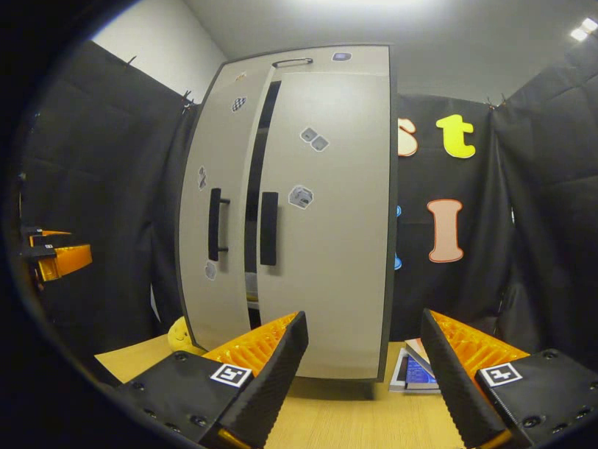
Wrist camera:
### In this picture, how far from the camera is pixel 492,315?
70.4 cm

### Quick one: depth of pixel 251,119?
46.9 cm

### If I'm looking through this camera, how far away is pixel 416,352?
53.2 cm

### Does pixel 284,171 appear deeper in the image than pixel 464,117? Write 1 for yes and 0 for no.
0

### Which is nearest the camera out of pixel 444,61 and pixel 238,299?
pixel 238,299

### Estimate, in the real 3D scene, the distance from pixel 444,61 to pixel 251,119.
125.5 cm

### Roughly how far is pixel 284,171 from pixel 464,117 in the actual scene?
103.1 cm

